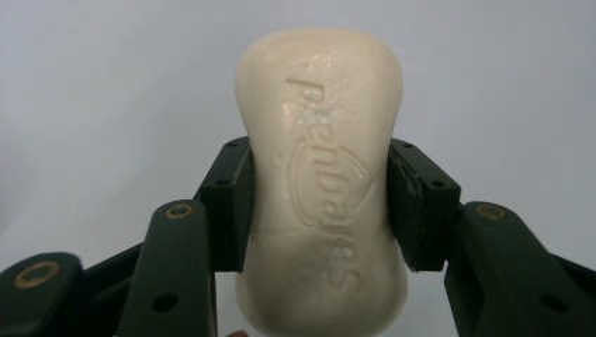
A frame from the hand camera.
Q1. Give me the depth of the spot at (405, 120). Report lengths in cm.
A1. 16.4 centimeters.

Q2. how about the spot at (139, 212), is it farther than 8 centimeters from the camera
(Y/N)
A2. Y.

Q3. Camera-to-spot at (52, 221) range? Report lengths in cm.
A3. 14.9 centimeters.

Q4. Compute the depth of the spot at (567, 229) in camera coordinates. Report lengths in cm.
A4. 15.9 centimeters.

Q5. The spot at (45, 193) is how far from the camera? Report lengths in cm.
A5. 15.1 centimeters.

